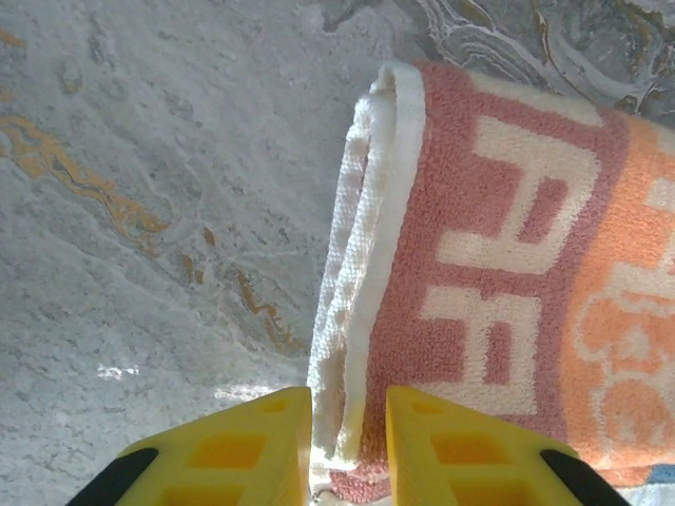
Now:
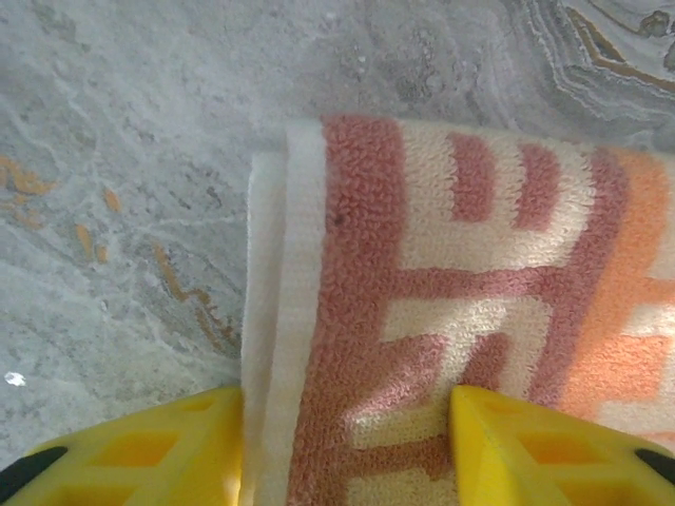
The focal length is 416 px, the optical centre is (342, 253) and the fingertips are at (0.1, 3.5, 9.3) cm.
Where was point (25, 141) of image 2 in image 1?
[152, 193]
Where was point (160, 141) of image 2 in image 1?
[247, 193]
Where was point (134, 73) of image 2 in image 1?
[232, 143]
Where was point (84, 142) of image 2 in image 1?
[193, 194]
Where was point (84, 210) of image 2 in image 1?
[189, 244]
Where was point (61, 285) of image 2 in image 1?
[169, 299]
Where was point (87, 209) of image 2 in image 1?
[191, 243]
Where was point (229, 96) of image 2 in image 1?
[299, 160]
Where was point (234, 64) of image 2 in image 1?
[305, 137]
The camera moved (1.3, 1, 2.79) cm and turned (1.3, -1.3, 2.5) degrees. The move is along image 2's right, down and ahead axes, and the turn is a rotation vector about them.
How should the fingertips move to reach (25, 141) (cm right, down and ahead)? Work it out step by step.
Same point in image 1: (152, 193)
Lens distortion: small
With the camera's turn undone = (152, 193) rotated by (-1.3, 1.3, -2.5) degrees = (162, 211)
Disparity in x = 162 - 25 = 137 px
Pixels from centre = 162 - 342 = -180 px
Depth = (focal length * move right - pixels from centre * move ahead) / disparity = (416 * 1.3 - (-180) * 2.79) / 137 = (540.8 - (-502.2)) / 137 = 1043 / 137 = 7.6 cm
Right of the camera = (x - centre x) * depth / focal length = (25 - 342) * 7.6 / 416 = -5.8 cm
Down from the camera = (y - centre y) * depth / focal length = (141 - 253) * 7.6 / 416 = -2.0 cm
From the fingertips = (right, down, depth) - fingertips = (-5.8, -2.0, 7.6) - (0.1, 3.5, 9.3) = (-5.9, -5.5, -1.7) cm
Between the fingers? no
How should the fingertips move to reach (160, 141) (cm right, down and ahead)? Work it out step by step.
Same point in image 1: (247, 193)
Lens distortion: small
With the camera's turn undone = (247, 193) rotated by (-1.3, 1.3, -2.5) degrees = (255, 207)
Disparity in x = 255 - 160 = 95 px
Pixels from centre = 255 - 342 = -87 px
Depth = (focal length * move right - pixels from centre * move ahead) / disparity = (416 * 1.3 - (-87) * 2.79) / 95 = (540.8 - (-242.73)) / 95 = 783.53 / 95 = 8.2 cm
Right of the camera = (x - centre x) * depth / focal length = (160 - 342) * 8.2 / 416 = -3.6 cm
Down from the camera = (y - centre y) * depth / focal length = (141 - 253) * 8.2 / 416 = -2.2 cm
From the fingertips = (right, down, depth) - fingertips = (-3.6, -2.2, 8.2) - (0.1, 3.5, 9.3) = (-3.7, -5.7, -1.1) cm
Between the fingers? no
